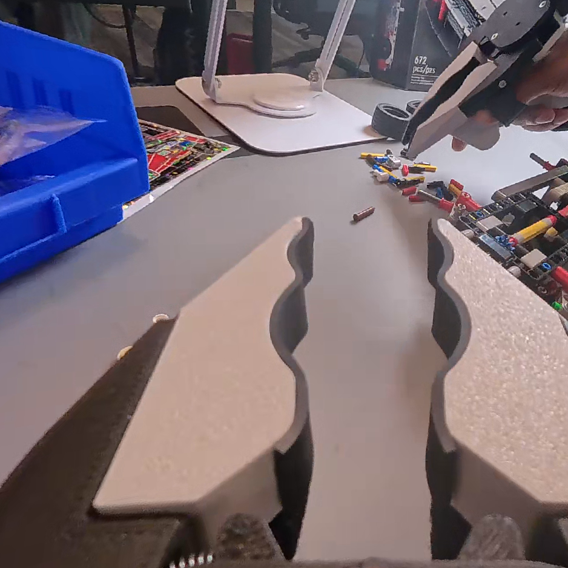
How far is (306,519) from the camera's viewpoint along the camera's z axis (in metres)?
0.193

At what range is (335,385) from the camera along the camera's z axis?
0.801 feet

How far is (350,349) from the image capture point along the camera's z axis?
0.264 meters

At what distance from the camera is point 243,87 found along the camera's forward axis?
58.4 cm

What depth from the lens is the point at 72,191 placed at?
28.7 cm

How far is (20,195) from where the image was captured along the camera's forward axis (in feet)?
0.895

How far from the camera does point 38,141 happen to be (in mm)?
272

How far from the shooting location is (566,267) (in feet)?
1.045

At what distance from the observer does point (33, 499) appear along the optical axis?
72mm
